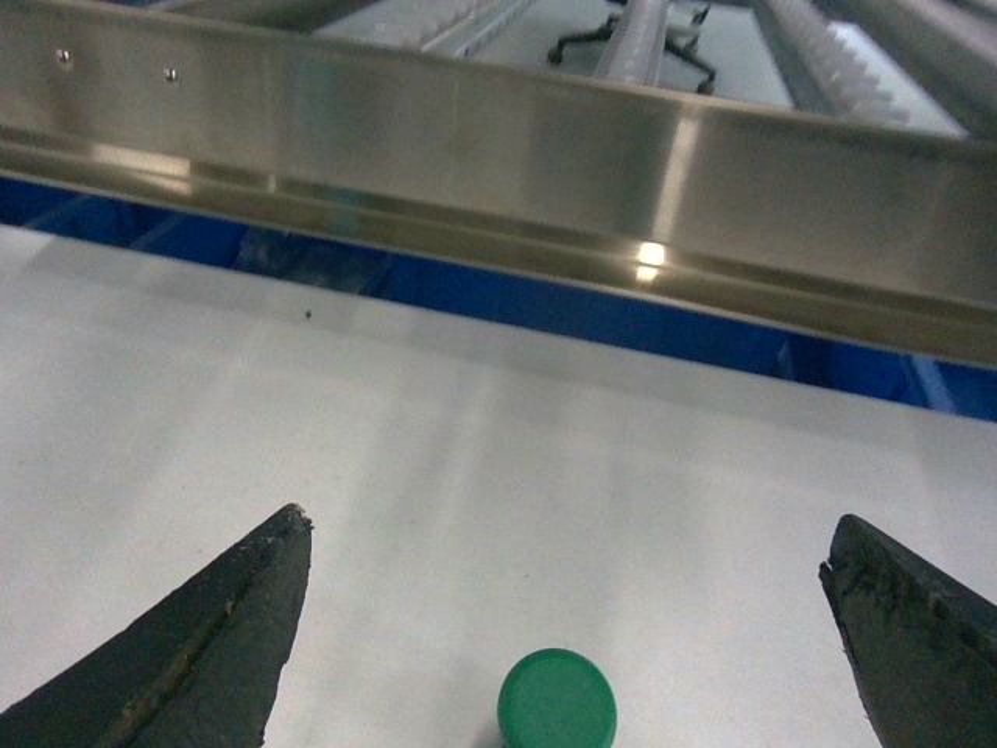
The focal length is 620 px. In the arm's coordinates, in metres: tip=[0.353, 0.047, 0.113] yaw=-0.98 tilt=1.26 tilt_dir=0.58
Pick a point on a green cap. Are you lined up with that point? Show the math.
Green cap: pixel (556, 698)
Where the gripper would land, going straight down: (521, 718)
Error right in the image ≈ 0.012 m
Error up in the image ≈ 0.007 m
Image right, in the arm's axes = (cos(yaw), sin(yaw)) = (cos(-0.98), sin(-0.98)) = (0.557, -0.830)
Image up, in the arm's axes = (-sin(yaw), cos(yaw)) = (0.830, 0.557)
Move = error right × image right + error up × image up = 0.012 × (0.557, -0.830) + 0.007 × (0.830, 0.557) = (0.012, -0.006) m
Target = tip + move = (0.353, 0.047) + (0.012, -0.006) = (0.365, 0.041) m
Distance to move = √(0.012² + (-0.006)²) = 0.013 m
Lined up (within 0.02 m)? 0.013 < 0.02, so yes
